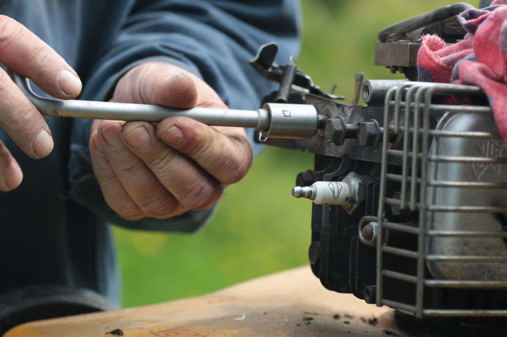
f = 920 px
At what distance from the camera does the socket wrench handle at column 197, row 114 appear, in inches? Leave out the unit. 20.6
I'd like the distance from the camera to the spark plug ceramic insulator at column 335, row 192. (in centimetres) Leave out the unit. 50.0
